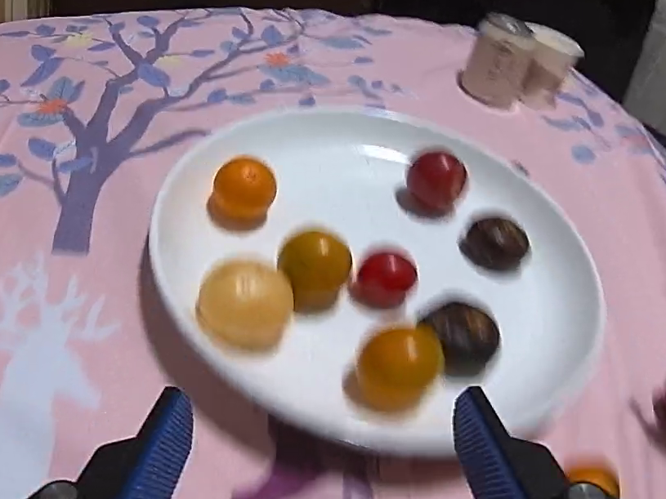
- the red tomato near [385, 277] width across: 2.7 cm.
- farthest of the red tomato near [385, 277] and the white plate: The white plate.
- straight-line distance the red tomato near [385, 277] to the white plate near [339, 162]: 12.5 cm.
